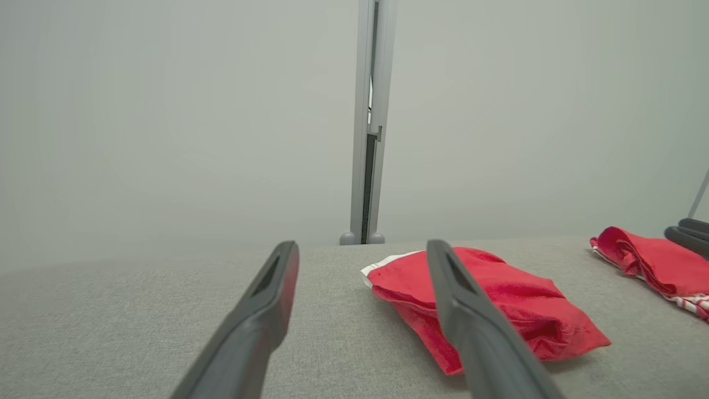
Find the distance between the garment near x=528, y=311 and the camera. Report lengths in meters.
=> The garment near x=528, y=311 sits about 0.255 m away.
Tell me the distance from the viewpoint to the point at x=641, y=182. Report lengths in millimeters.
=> Around 904 mm.
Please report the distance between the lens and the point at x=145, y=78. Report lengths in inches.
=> Approximately 25.0 in.
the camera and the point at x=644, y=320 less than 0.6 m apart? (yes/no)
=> Yes
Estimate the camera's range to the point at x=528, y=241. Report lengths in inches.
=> Roughly 20.7 in.
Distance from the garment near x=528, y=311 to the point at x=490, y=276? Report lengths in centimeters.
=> About 5.7 cm.
